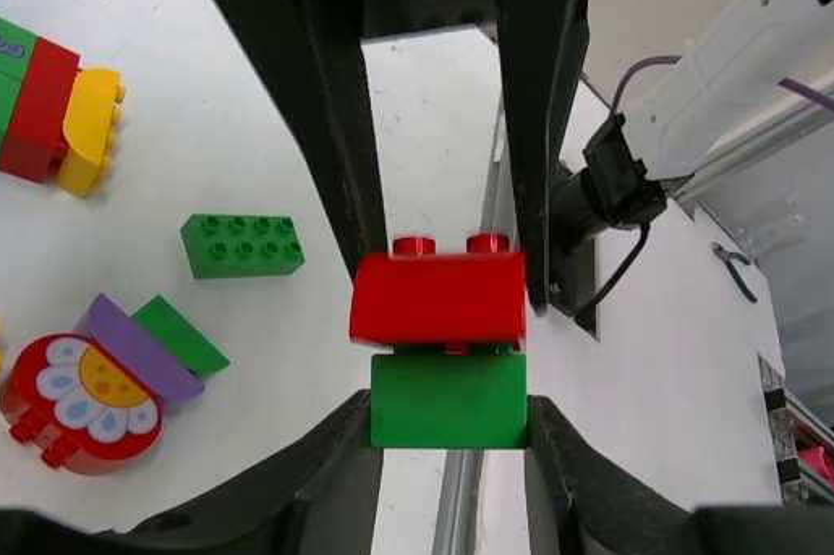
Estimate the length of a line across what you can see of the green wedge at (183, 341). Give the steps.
Physical size ~ 4.6 cm
Opposite edges: (145, 304), (216, 373)
Size in the image = sqrt((216 - 145)**2 + (373 - 304)**2) = 99 px
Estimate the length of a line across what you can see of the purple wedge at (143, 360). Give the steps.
Physical size ~ 5.8 cm
Opposite edges: (89, 311), (187, 400)
Size in the image = sqrt((187 - 89)**2 + (400 - 311)**2) = 132 px
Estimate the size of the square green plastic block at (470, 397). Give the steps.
Physical size ~ 3.1 cm
Opposite edges: (371, 397), (527, 397)
Size in the image = 527 - 371 = 156 px
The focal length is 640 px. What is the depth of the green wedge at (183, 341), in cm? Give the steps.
Distance from the camera = focal length * physical size / size in the image = 640 * 4.6 / 99 = 29.7 cm
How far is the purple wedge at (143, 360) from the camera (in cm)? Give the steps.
Distance from the camera = focal length * physical size / size in the image = 640 * 5.8 / 132 = 28.1 cm
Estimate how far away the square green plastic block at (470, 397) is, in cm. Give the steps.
Distance from the camera = focal length * physical size / size in the image = 640 * 3.1 / 156 = 12.7 cm
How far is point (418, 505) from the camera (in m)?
0.408
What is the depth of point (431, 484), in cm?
42.2
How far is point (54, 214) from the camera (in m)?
0.317
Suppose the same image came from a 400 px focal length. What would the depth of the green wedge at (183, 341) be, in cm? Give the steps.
Distance from the camera = focal length * physical size / size in the image = 400 * 4.6 / 99 = 18.6 cm
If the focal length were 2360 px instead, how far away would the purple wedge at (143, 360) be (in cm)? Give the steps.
Distance from the camera = focal length * physical size / size in the image = 2360 * 5.8 / 132 = 103.7 cm
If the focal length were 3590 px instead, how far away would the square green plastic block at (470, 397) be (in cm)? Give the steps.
Distance from the camera = focal length * physical size / size in the image = 3590 * 3.1 / 156 = 71.3 cm
